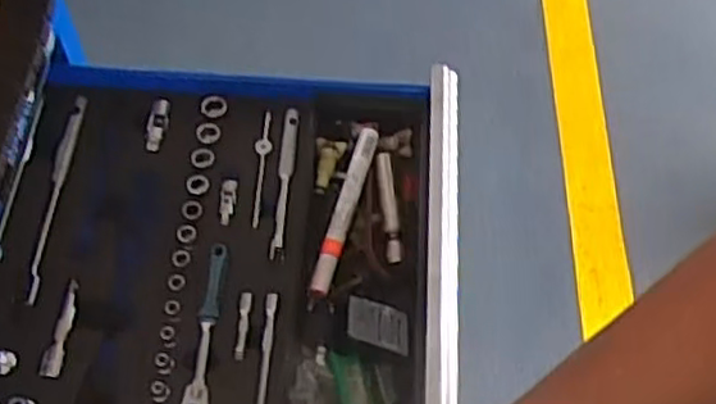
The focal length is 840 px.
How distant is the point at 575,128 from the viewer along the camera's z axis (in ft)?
6.087

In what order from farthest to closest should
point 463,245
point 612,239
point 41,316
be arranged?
1. point 463,245
2. point 612,239
3. point 41,316

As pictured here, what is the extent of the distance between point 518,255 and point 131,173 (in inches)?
69.38

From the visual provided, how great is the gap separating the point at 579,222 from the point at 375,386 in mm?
1176

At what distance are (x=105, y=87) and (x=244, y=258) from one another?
0.193m

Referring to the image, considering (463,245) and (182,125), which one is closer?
(182,125)

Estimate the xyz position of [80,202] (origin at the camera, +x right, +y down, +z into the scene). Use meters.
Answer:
(-0.211, 0.000, 0.636)

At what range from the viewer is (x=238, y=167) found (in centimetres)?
64.6

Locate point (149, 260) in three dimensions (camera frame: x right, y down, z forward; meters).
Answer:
(-0.150, 0.042, 0.604)

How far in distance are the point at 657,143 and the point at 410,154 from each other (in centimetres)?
134.0

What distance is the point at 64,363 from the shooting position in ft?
1.865

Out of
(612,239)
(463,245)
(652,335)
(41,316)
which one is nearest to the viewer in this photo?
(652,335)

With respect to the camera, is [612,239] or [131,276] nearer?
[131,276]

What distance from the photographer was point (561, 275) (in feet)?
7.712

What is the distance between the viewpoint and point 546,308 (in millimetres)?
2365

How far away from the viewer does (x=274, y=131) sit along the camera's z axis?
0.664 meters

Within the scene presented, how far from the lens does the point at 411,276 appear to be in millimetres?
621

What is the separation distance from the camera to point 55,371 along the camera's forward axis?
0.563 m

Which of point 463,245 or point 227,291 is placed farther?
point 463,245

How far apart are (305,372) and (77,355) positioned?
15.6 centimetres

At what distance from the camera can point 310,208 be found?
648 millimetres

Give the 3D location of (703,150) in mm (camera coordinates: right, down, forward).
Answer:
(774, -114, 1901)

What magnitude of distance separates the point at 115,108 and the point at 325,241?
8.18 inches
